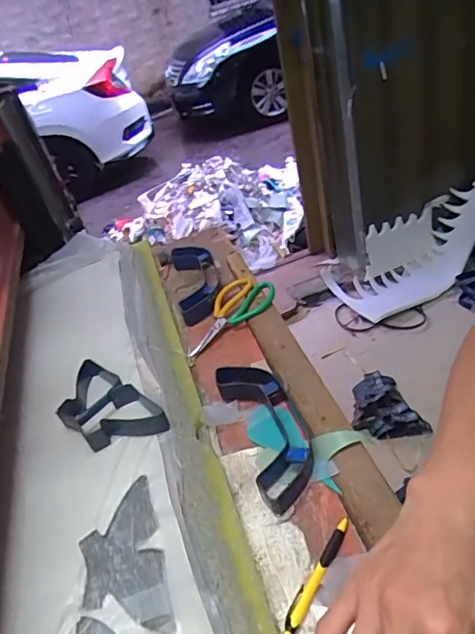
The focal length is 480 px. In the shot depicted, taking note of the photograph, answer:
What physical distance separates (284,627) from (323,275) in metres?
2.10

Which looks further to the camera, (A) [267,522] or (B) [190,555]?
(A) [267,522]

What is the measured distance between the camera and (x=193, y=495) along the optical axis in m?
0.56

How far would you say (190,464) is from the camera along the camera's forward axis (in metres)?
0.59

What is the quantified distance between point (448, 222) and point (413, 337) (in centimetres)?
70.0

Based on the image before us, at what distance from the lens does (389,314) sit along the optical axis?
2180 mm

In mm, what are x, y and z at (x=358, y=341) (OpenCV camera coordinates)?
(528, 109, 2102)

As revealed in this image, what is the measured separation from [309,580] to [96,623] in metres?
0.21

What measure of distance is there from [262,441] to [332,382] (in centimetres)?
134.3

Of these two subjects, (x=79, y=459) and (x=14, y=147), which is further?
(x=14, y=147)

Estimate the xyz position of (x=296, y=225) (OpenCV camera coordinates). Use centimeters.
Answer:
(33.7, -52.6, 277.1)

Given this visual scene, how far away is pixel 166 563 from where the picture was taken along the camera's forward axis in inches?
19.74

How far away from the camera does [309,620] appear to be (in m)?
0.45

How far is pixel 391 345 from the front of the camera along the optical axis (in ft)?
6.77

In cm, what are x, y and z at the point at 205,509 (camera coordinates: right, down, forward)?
(-3.6, 21.5, 53.7)

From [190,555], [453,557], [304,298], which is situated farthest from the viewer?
[304,298]

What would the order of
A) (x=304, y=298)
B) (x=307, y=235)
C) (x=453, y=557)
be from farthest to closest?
(x=307, y=235) → (x=304, y=298) → (x=453, y=557)

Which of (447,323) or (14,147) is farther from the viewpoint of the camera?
(447,323)

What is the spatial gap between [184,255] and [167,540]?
2.040ft

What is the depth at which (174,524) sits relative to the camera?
20.53 inches

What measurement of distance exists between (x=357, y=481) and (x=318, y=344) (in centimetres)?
158.5

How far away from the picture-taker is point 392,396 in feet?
5.64

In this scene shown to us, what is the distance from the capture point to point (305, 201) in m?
2.70
